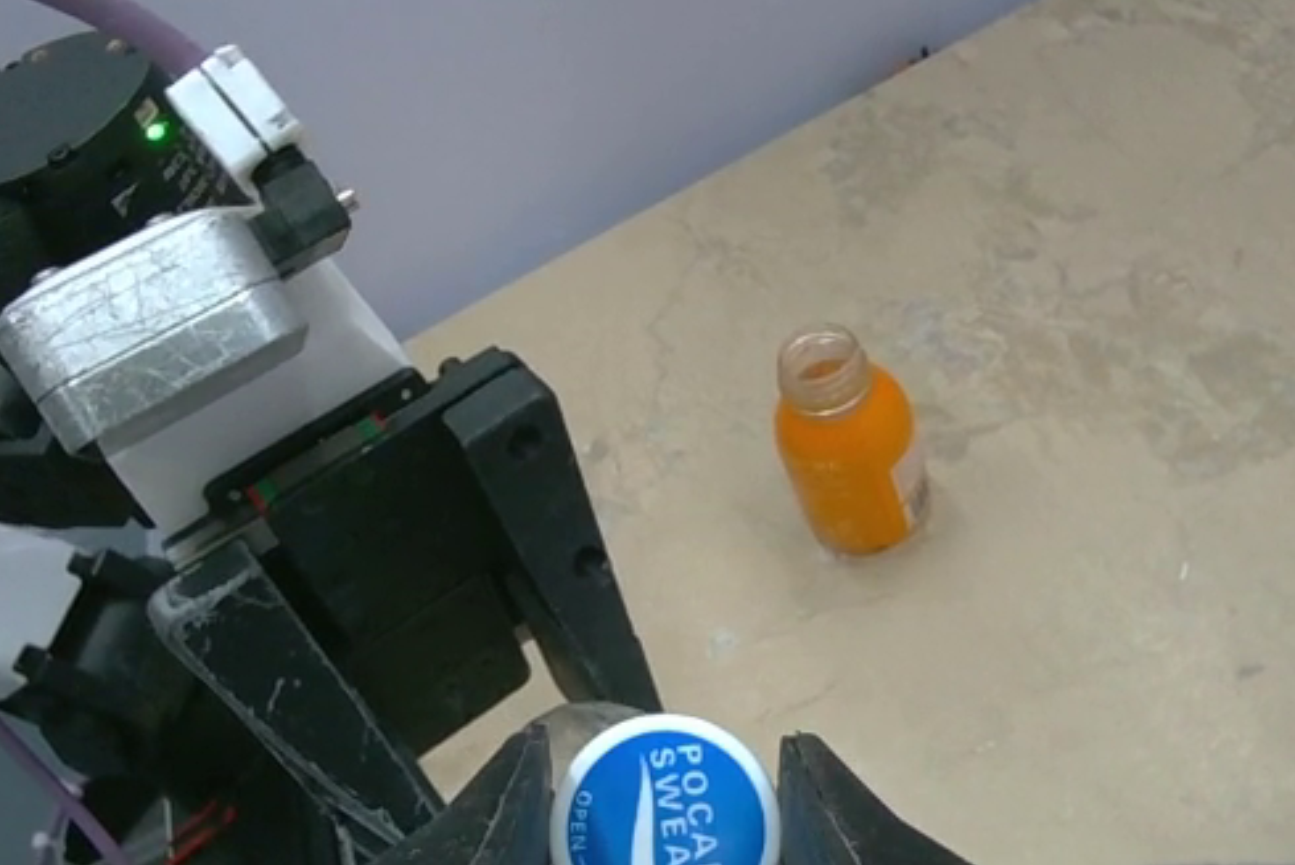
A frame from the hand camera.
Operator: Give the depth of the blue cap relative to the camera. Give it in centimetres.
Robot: Its depth is about 12.9 cm.
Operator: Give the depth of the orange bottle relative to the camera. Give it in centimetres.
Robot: Its depth is about 50.3 cm.
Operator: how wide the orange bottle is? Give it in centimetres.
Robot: Best guess: 6.2 cm.
